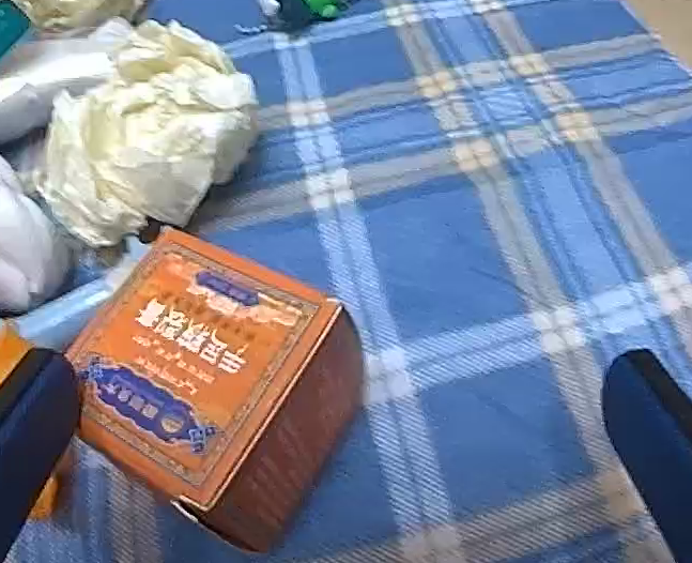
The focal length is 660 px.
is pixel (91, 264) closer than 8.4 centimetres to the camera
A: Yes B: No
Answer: B
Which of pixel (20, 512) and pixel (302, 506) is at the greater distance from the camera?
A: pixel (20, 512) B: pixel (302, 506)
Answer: B
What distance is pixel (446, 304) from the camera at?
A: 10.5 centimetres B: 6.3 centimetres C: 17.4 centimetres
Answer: C
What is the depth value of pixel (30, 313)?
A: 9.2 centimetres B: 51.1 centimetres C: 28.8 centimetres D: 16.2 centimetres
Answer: D
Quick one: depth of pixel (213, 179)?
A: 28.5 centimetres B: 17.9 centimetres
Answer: B
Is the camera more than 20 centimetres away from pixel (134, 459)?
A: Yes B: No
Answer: B
